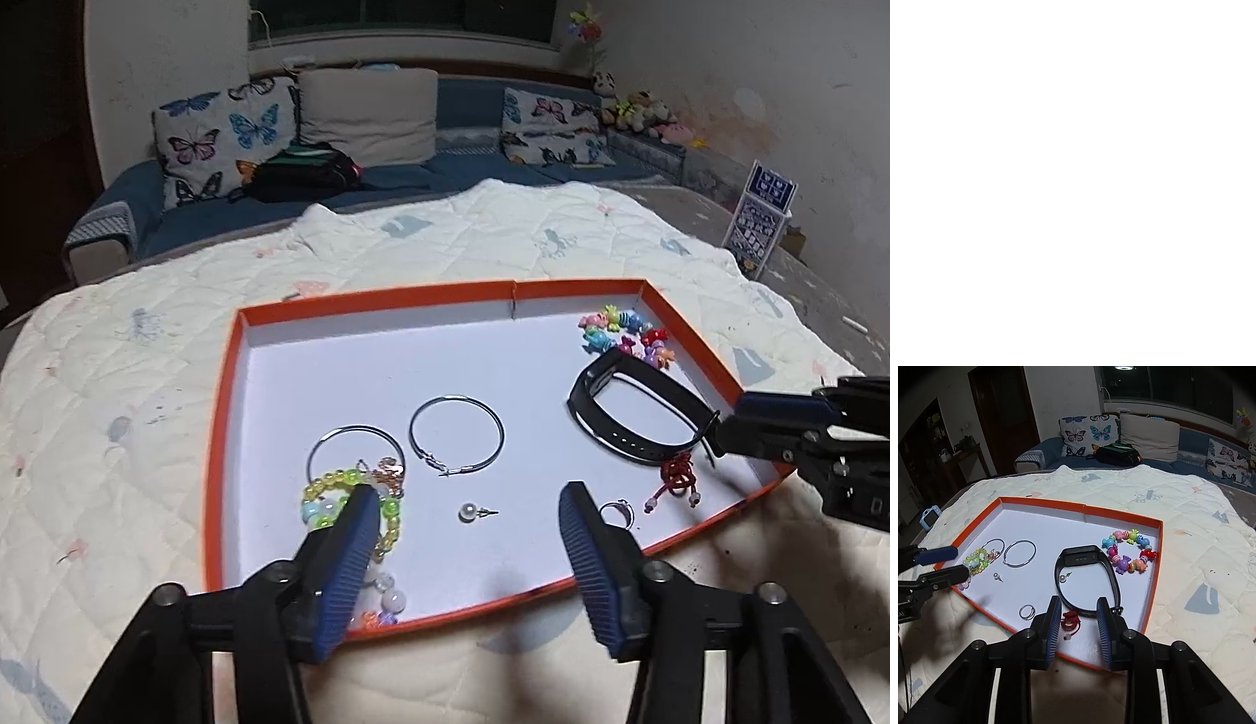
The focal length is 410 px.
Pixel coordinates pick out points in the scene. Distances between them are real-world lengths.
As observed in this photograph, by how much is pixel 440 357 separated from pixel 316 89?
5.498 ft

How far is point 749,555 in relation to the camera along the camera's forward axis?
0.521 ft

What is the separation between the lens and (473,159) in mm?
1734

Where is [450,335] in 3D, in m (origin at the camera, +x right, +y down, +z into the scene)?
(0.004, -0.017, 0.269)

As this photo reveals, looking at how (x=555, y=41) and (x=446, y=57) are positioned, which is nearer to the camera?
(x=446, y=57)

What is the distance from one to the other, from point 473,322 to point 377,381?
83 mm

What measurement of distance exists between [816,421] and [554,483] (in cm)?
14.0

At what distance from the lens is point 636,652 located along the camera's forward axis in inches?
2.29

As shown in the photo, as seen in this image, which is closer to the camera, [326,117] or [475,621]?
[475,621]

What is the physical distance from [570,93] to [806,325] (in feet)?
6.997

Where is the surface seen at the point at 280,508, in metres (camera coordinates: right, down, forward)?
(-0.078, 0.067, 0.173)

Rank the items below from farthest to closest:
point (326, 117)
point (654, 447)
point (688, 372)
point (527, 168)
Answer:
point (527, 168) → point (326, 117) → point (688, 372) → point (654, 447)

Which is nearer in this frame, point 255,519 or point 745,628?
point 745,628

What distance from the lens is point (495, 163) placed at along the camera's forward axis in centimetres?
173.0

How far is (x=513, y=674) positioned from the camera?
126mm

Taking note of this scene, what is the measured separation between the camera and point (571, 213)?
17.16 inches

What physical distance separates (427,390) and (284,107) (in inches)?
66.36

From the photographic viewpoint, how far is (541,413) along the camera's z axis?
226mm

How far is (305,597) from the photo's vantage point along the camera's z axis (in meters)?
0.071

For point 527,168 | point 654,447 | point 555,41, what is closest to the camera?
point 654,447

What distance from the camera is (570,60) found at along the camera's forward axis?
7.306 ft

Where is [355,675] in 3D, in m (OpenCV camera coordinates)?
(-0.037, 0.121, 0.123)
